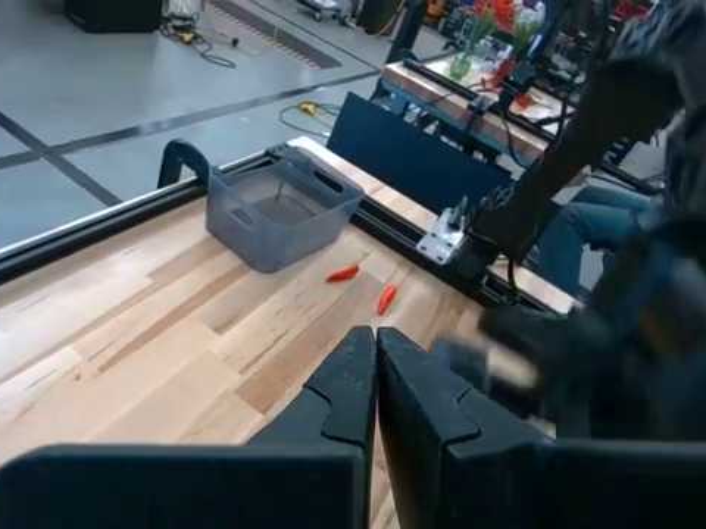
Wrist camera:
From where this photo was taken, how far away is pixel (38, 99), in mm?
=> I'd estimate 2306 mm.
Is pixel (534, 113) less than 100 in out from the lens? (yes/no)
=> yes
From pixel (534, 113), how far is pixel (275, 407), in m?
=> It's about 1.753 m.
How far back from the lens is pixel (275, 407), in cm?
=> Close to 45.7 cm.
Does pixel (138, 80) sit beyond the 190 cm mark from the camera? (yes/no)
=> yes
